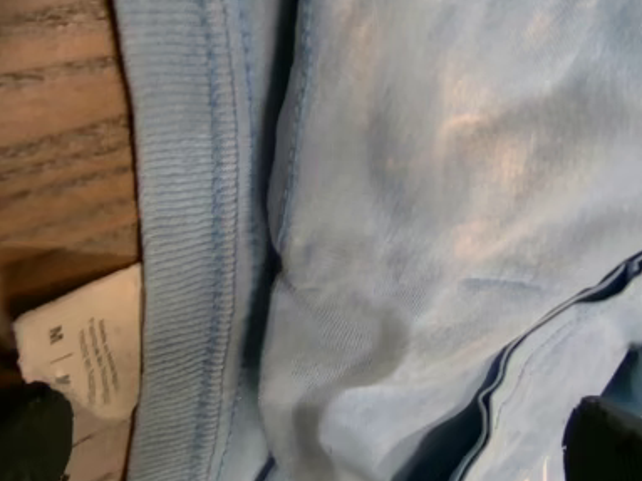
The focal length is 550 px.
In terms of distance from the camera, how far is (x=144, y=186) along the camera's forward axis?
0.093 metres

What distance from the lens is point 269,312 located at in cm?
11.5

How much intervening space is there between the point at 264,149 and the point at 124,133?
2.5 cm

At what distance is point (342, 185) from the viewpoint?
0.105m

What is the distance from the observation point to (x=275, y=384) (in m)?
0.114

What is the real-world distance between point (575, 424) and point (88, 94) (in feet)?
0.319

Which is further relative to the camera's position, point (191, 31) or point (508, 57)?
point (508, 57)

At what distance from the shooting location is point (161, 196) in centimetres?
9.5

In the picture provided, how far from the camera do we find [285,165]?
0.098 m

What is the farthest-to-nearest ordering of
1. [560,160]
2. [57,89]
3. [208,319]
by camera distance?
1. [560,160]
2. [208,319]
3. [57,89]

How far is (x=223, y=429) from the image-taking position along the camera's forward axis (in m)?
0.125

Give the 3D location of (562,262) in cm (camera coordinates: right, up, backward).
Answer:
(6.9, -0.6, -15.5)

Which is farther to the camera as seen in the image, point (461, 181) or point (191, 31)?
point (461, 181)

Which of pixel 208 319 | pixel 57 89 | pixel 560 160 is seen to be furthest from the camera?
pixel 560 160

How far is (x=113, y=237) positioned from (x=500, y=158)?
0.089 metres

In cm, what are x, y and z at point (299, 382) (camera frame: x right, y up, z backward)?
(-0.5, -3.0, -11.6)

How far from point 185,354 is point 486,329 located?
3.21 inches

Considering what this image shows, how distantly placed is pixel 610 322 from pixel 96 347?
6.89 inches

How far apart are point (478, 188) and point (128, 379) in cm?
8.6

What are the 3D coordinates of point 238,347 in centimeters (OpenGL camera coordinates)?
(-1.7, -2.3, -11.6)

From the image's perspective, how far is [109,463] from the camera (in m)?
0.111

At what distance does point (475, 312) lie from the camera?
0.142 meters

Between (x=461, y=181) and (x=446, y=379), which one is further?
(x=446, y=379)
